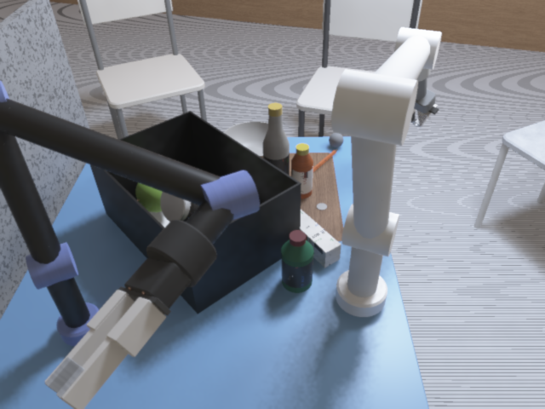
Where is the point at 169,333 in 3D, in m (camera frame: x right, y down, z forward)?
(-0.185, 0.231, 0.839)

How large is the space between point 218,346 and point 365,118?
506mm

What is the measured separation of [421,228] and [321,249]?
1.263 meters

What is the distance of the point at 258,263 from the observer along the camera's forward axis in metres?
0.922

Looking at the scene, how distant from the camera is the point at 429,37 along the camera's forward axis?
898 mm

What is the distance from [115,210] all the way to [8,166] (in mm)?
381

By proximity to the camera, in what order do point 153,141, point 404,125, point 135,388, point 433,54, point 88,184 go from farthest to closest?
1. point 88,184
2. point 153,141
3. point 433,54
4. point 135,388
5. point 404,125

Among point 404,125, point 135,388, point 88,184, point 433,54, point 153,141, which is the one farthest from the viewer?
point 88,184

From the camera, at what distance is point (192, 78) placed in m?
2.211

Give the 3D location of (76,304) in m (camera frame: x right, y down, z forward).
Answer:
(-0.327, 0.167, 0.782)

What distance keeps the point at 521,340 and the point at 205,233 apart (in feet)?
4.898

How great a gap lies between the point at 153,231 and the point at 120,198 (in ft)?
0.433

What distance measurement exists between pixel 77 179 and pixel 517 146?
1497mm

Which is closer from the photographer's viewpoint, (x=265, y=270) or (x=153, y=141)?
(x=265, y=270)

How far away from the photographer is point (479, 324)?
1678 mm

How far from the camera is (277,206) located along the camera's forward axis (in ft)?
2.858

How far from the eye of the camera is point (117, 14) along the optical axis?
86.87 inches

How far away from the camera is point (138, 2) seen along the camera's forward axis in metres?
2.213

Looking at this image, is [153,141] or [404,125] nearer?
[404,125]

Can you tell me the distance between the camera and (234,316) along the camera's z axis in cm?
86.4

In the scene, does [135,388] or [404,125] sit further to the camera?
[135,388]

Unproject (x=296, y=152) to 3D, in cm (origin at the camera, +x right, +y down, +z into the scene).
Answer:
(5.4, -11.7, 105.3)

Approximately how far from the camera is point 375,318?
2.801 feet
